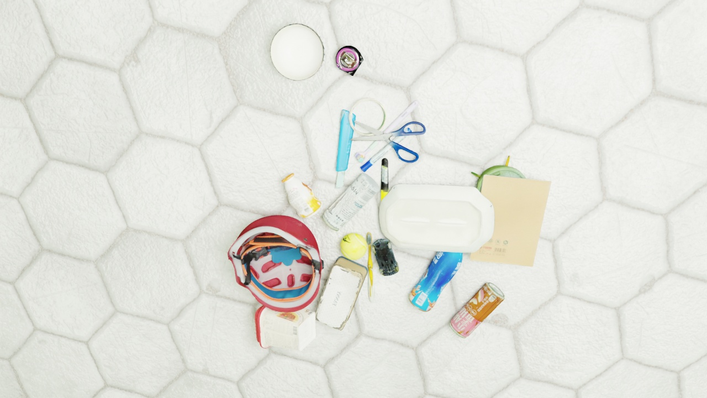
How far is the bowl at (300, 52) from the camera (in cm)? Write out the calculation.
Edges: (296, 23), (296, 80)
Real span ≈ 12.3 cm
Apparent span = 80 − 23 = 57 px
Focal length ≈ 510 px
Depth = focal length × real span / apparent span = 510 × 12.3 / 57 = 110.1 cm
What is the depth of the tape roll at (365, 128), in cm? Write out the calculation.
Edges: (367, 97), (367, 136)
Real span ≈ 8.7 cm
Apparent span = 136 − 97 = 39 px
Depth = focal length × real span / apparent span = 510 × 8.7 / 39 = 113.8 cm
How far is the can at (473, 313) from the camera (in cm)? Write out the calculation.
Edges: (498, 287), (455, 331)
Real span ≈ 15.2 cm
Apparent span = √((498 − 455)² + (331 − 287)²) = 62 px
Depth = focal length × real span / apparent span = 510 × 15.2 / 62 = 125.0 cm
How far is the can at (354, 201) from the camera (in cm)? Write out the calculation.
Edges: (372, 179), (328, 226)
Real span ≈ 15.3 cm
Apparent span = √((372 − 328)² + (226 − 179)²) = 64 px
Depth = focal length × real span / apparent span = 510 × 15.3 / 64 = 121.9 cm
